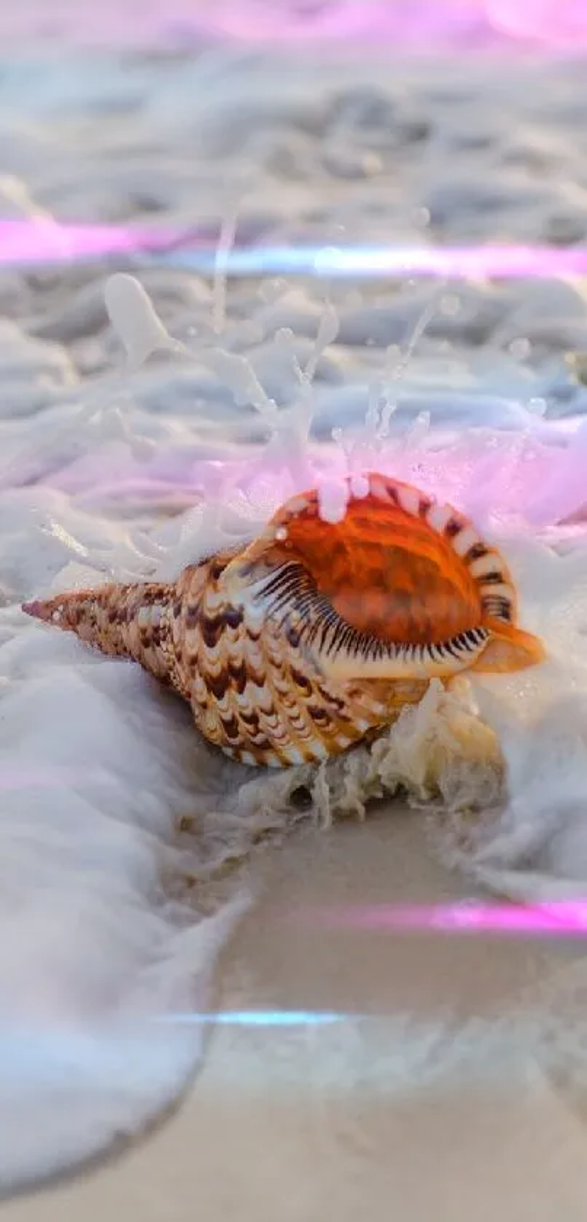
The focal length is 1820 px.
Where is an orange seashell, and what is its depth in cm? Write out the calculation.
Location: (316, 622)
Opposite edges: (28, 613), (513, 592)
Apparent size = √((513 − 28)² + (613 − 592)²) = 485 px
Actual size ≈ 25.0 cm
Distance from the camera = focal length × actual size ÷ apparent size = 1820 × 25.0 ÷ 485 = 93.8 cm
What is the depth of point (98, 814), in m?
0.931
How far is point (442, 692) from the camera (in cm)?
92.8
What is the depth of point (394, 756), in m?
0.944
